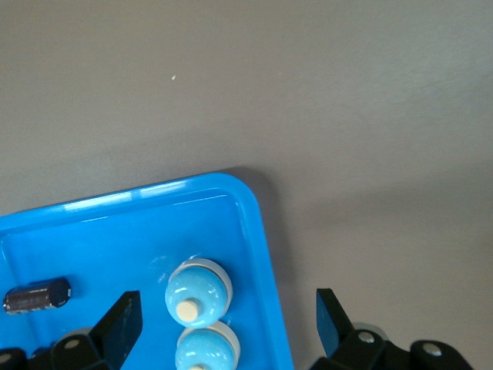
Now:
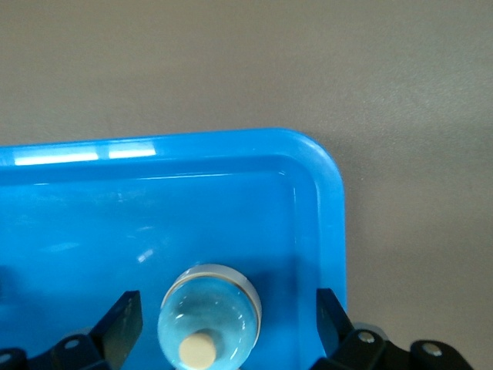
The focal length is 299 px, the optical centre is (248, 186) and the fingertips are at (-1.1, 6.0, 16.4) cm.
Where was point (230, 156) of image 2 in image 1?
[190, 192]
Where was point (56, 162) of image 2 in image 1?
[91, 207]
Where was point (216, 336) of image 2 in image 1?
[198, 301]
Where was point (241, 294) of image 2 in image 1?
[212, 275]
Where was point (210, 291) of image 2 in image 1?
[194, 275]
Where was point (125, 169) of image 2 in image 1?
[134, 206]
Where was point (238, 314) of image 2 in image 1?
[211, 287]
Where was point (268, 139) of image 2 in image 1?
[209, 180]
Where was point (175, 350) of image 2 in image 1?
[174, 310]
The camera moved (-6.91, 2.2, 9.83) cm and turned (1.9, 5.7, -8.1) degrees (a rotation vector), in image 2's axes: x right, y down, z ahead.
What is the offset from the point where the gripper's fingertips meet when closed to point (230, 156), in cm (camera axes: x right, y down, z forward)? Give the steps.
In image 1: (190, 192)
Lens distortion: small
Corrected for the turn = (190, 192) rotated by (-1.9, -5.7, 8.1) degrees = (157, 192)
Disparity in x = 157 - 230 = -73 px
Pixels from centre = 157 - 248 = -91 px
Depth = (focal length * move right - pixels from centre * move ahead) / disparity = (299 * (-6.91) - (-91) * 9.83) / (-73) = (-2066.09 - (-894.53)) / (-73) = -1171.56 / (-73) = 16.0 cm
Right of the camera = (x - centre x) * depth / focal length = (230 - 248) * 16.0 / 299 = -1.0 cm
Down from the camera = (y - centre y) * depth / focal length = (156 - 186) * 16.0 / 299 = -1.6 cm
From the fingertips = (right, down, depth) - fingertips = (-1.0, -1.6, 16.0) - (-1.1, 6.0, 16.4) = (0.1, -7.6, -0.4) cm
Between the fingers? no
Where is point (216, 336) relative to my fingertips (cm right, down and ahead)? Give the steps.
In image 1: (198, 301)
Lens distortion: small
Corrected for the turn = (198, 301) rotated by (-1.9, -5.7, 8.1) degrees = (149, 305)
Disparity in x = 149 - 216 = -67 px
Pixels from centre = 149 - 248 = -99 px
Depth = (focal length * move right - pixels from centre * move ahead) / disparity = (299 * (-6.91) - (-99) * 9.83) / (-67) = (-2066.09 - (-973.17)) / (-67) = -1092.92 / (-67) = 16.3 cm
Right of the camera = (x - centre x) * depth / focal length = (216 - 248) * 16.3 / 299 = -1.7 cm
Down from the camera = (y - centre y) * depth / focal length = (336 - 186) * 16.3 / 299 = 8.2 cm
From the fingertips = (right, down, depth) - fingertips = (-1.7, 8.2, 16.3) - (-1.1, 6.0, 16.4) = (-0.6, 2.2, -0.1) cm
Between the fingers? no
